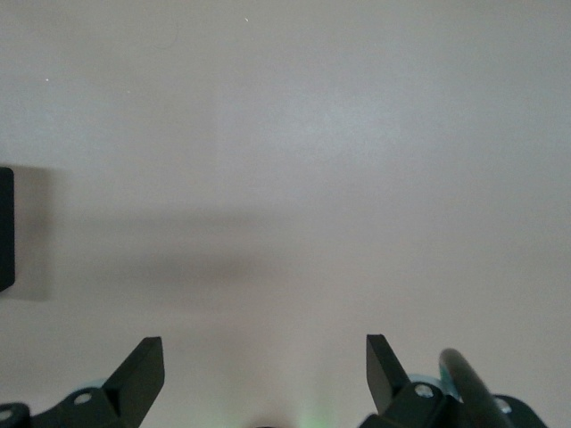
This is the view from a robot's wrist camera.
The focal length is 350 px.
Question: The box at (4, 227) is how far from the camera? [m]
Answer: Looks like 0.603m.

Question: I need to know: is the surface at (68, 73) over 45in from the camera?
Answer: no

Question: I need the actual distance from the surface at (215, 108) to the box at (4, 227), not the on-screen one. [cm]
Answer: Around 42.9cm.

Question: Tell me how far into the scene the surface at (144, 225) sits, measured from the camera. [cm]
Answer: Estimated at 63.2cm.

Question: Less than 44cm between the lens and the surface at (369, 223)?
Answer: no

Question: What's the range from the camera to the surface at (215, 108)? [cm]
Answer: 60.5cm, roughly.

